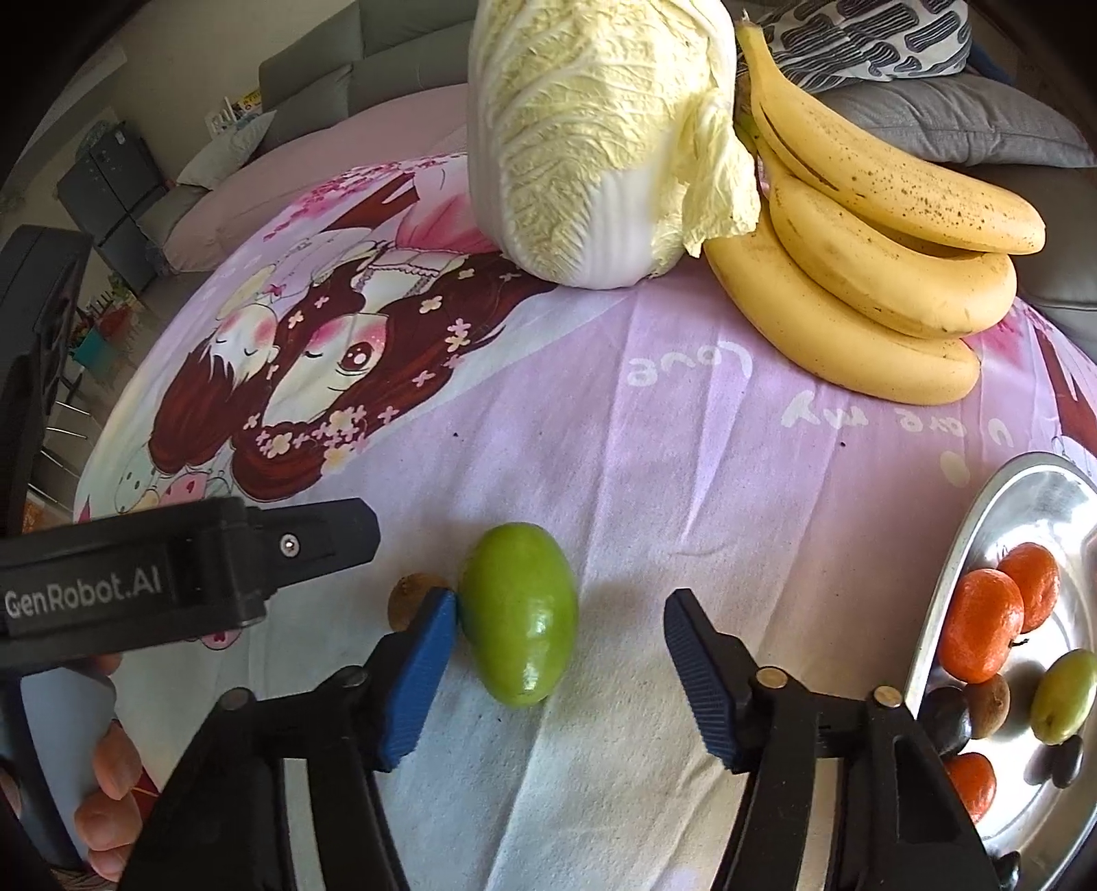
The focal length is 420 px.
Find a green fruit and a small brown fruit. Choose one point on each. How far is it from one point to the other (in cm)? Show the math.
Green fruit: pixel (515, 592), depth ≈ 11.1 cm
Small brown fruit: pixel (409, 592), depth ≈ 12.4 cm
Gap in the image plane ≈ 3.6 cm
Depth gap = 12.4 - 11.1 = 1.3 cm
Straight-line distance = sqrt(gap in the image plane^2 + depth gap^2) = sqrt(3.6^2 + 1.3^2) = 3.8 cm
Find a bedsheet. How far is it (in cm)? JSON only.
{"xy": [367, 351], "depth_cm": 19.9}
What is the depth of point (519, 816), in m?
0.102
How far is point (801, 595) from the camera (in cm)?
11.9
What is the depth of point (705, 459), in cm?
14.4
